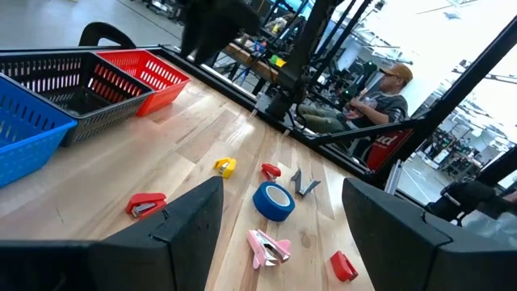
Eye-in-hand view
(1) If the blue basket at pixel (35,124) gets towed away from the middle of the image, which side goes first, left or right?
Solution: Left
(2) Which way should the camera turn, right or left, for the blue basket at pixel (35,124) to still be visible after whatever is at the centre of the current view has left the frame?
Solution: Left
